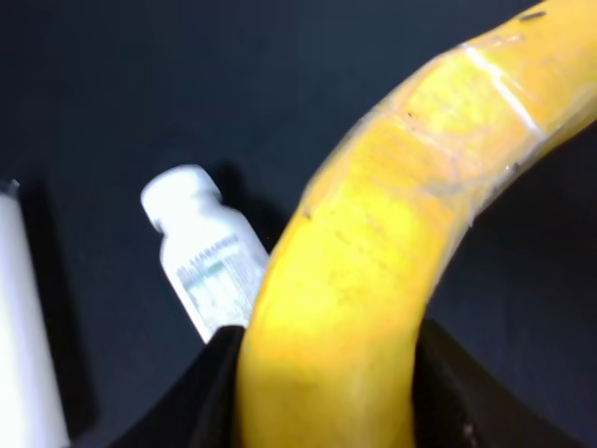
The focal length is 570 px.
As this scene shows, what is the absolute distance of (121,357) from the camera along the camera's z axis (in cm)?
31.7

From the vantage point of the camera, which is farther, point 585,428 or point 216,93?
point 216,93

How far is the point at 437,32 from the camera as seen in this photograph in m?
0.331

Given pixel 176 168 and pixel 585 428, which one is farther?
pixel 176 168

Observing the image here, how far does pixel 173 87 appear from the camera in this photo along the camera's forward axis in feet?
1.125

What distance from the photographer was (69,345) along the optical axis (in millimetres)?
320

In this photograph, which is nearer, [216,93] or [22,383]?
[22,383]

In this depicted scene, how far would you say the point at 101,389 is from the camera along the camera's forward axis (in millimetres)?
314

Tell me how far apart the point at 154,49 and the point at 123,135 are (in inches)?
2.26

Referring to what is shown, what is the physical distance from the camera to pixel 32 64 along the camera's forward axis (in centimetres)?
35.9

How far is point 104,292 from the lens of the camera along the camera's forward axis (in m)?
0.324

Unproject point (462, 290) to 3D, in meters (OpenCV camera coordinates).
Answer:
(0.089, 0.037, 0.309)

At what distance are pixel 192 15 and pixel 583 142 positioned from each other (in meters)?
0.240

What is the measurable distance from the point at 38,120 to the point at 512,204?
28.3 centimetres

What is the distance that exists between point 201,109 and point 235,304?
134 mm

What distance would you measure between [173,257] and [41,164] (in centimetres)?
13.2

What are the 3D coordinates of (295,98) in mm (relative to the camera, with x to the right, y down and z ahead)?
(-2, -72, 331)

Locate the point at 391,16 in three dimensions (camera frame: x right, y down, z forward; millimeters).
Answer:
(55, -121, 336)

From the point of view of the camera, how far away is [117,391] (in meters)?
0.314

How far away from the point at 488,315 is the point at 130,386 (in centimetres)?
19.8

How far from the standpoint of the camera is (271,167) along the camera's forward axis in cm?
32.5
